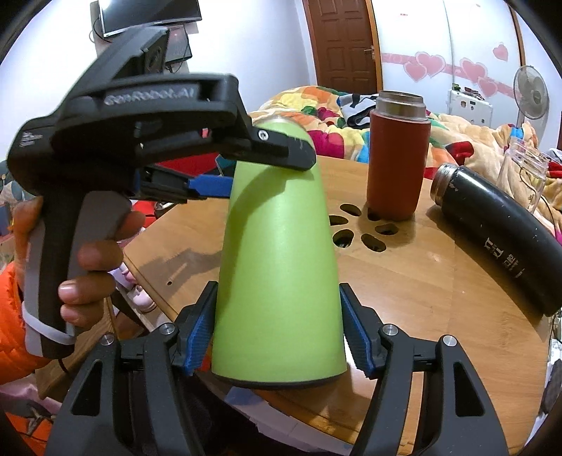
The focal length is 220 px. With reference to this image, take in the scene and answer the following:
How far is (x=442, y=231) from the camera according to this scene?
0.595 ft

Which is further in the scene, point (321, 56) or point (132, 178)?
point (321, 56)

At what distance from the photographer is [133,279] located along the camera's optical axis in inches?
14.82

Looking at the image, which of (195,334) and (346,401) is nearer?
(195,334)

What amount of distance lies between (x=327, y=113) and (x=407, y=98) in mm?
869

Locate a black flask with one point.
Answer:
[498,235]

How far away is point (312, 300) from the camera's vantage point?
85mm

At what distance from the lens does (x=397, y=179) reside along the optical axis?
0.572 ft

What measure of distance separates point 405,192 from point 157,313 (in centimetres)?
49.4

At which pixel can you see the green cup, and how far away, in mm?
(277,266), 91 mm

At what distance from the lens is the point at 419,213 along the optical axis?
0.686ft

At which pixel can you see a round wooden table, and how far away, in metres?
(421, 298), 0.137 metres

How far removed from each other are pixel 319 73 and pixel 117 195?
3037mm

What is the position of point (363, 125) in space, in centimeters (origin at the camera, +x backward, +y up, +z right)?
(-61.3, 35.3, 28.7)

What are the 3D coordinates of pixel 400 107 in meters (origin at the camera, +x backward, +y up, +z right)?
(-0.134, 0.103, 0.102)

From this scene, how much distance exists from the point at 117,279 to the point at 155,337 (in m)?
0.534

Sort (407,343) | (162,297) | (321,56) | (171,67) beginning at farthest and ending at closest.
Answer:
1. (321,56)
2. (171,67)
3. (162,297)
4. (407,343)

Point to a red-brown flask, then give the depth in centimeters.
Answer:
(398, 154), 15.9 centimeters

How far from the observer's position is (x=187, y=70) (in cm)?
107.3

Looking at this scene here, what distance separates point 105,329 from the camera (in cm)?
28.5

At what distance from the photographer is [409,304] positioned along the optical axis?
13.6cm
